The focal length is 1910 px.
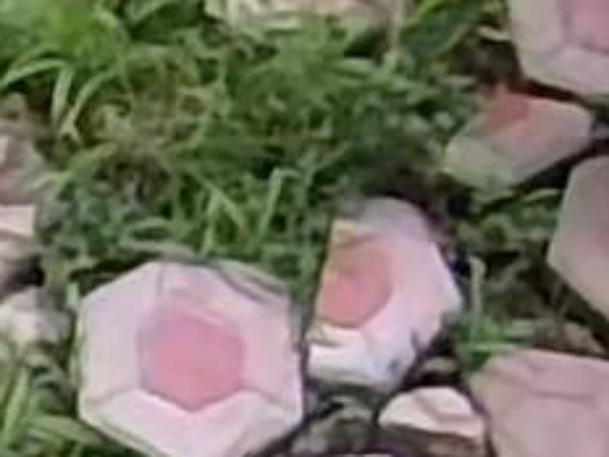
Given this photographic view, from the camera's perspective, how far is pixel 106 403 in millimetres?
1678

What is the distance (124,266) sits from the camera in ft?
5.659

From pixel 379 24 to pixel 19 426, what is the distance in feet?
1.715

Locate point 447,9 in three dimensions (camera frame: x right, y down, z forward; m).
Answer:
(0.138, -0.212, 1.886)

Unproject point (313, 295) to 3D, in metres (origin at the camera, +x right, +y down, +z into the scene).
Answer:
(0.008, 0.060, 1.734)

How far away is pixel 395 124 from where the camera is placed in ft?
5.913

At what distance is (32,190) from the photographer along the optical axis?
1.751m

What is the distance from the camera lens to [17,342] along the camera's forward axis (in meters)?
1.700

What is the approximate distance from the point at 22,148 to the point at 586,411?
56.5cm

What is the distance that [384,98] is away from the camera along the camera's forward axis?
1.812 m

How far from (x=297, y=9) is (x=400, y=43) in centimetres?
10.4

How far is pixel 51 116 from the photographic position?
70.04 inches

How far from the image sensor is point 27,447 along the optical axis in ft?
5.438

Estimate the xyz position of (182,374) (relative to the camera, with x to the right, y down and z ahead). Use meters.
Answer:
(-0.108, 0.129, 1.696)

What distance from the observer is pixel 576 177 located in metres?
1.828
